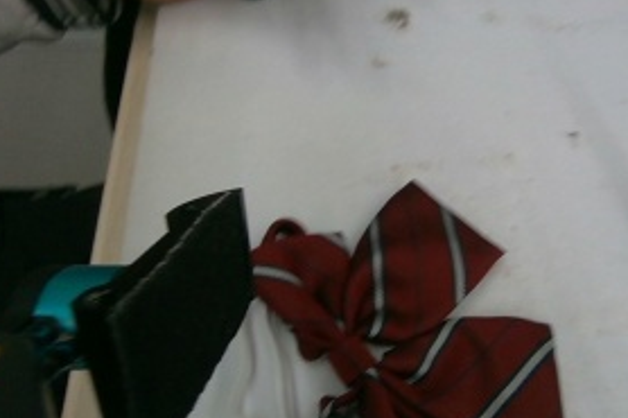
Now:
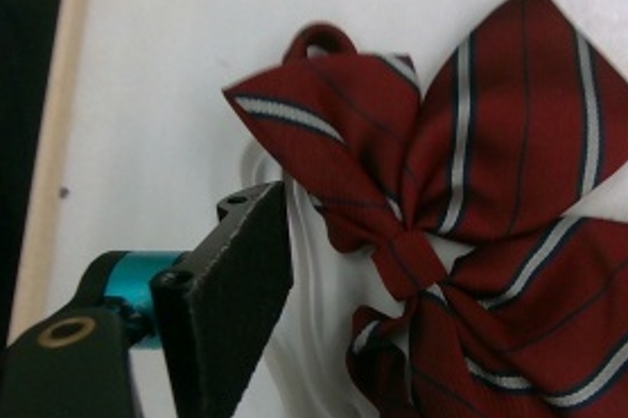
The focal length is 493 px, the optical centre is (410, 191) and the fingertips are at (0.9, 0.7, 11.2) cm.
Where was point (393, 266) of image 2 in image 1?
[342, 360]
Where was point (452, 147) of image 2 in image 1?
[373, 284]
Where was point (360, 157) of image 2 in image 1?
[316, 295]
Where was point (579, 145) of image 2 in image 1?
[451, 274]
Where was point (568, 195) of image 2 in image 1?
[448, 305]
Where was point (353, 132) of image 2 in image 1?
[310, 281]
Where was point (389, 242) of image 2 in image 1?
[339, 345]
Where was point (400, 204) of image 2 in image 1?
[344, 321]
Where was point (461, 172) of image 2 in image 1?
[381, 300]
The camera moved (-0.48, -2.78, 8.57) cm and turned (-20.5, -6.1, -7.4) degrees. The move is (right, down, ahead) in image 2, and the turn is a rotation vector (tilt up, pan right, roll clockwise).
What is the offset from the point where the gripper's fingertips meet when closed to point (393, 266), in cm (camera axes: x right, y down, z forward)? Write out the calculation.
In image 1: (342, 360)
Lens distortion: small
With the camera's turn undone = (342, 360) rotated by (20.5, 6.1, 7.4) degrees = (389, 171)
Disparity in y = 171 - 266 = -95 px
Pixels from centre = 171 - 191 = -20 px
Depth = (focal length * move down - pixels from centre * move ahead) / disparity = (493 * (-2.78) - (-20) * 8.57) / (-95) = (-1370.54 - (-171.4)) / (-95) = -1199.14 / (-95) = 12.6 cm
Right of the camera = (x - centre x) * depth / focal length = (393 - 410) * 12.6 / 493 = -0.4 cm
Down from the camera = (y - centre y) * depth / focal length = (266 - 191) * 12.6 / 493 = 1.9 cm
From the fingertips = (right, down, depth) - fingertips = (-0.4, 1.9, 12.6) - (0.9, 0.7, 11.2) = (-1.3, 1.2, 1.4) cm
Is that point where the fingertips would close? maybe
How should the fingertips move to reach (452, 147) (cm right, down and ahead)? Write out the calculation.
In image 1: (373, 284)
Lens distortion: small
With the camera's turn undone = (373, 284) rotated by (20.5, 6.1, 7.4) degrees = (426, 104)
Disparity in y = 104 - 147 = -43 px
Pixels from centre = 104 - 191 = -87 px
Depth = (focal length * move down - pixels from centre * move ahead) / disparity = (493 * (-2.78) - (-87) * 8.57) / (-43) = (-1370.54 - (-745.59)) / (-43) = -624.95 / (-43) = 14.5 cm
Right of the camera = (x - centre x) * depth / focal length = (452 - 410) * 14.5 / 493 = 1.2 cm
Down from the camera = (y - centre y) * depth / focal length = (147 - 191) * 14.5 / 493 = -1.3 cm
From the fingertips = (right, down, depth) - fingertips = (1.2, -1.3, 14.5) - (0.9, 0.7, 11.2) = (0.3, -2.0, 3.3) cm
Is that point where the fingertips would close? no
